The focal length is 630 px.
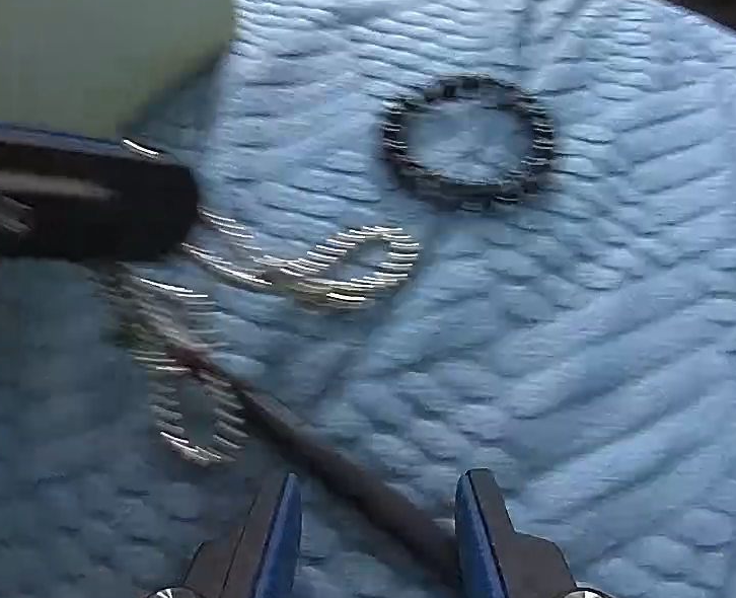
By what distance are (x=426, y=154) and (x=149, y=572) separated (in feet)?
0.443

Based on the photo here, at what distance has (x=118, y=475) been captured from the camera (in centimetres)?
13.7

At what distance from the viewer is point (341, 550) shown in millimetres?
125

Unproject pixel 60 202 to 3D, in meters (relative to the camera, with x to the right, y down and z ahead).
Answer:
(-0.043, -0.014, 0.079)

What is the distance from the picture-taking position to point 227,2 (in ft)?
0.688

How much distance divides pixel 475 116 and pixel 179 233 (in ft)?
0.378

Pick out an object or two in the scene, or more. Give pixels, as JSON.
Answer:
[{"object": "black bead bracelet", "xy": [465, 143]}, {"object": "chain", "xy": [345, 264]}, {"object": "thin black cord", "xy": [345, 466]}]

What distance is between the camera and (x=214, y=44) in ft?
0.708

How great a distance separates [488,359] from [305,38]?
0.142m

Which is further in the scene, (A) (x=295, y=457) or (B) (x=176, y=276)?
(B) (x=176, y=276)

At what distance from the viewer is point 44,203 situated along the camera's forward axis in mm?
77

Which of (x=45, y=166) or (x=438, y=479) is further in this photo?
(x=438, y=479)

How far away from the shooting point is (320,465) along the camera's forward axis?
0.134 metres

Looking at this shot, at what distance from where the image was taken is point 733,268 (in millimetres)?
157

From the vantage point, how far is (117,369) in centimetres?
15.3

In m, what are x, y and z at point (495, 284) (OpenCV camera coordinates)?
(0.032, -0.004, 0.157)

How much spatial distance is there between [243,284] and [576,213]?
0.304 feet

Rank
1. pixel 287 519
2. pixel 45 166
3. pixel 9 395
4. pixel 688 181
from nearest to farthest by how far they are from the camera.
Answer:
pixel 45 166 → pixel 287 519 → pixel 9 395 → pixel 688 181
